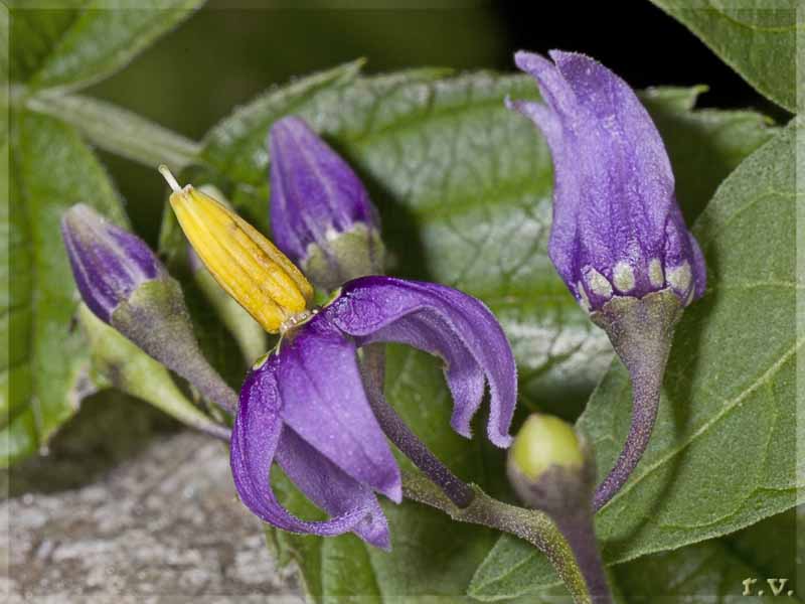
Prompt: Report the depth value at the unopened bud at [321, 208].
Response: 0.097 m

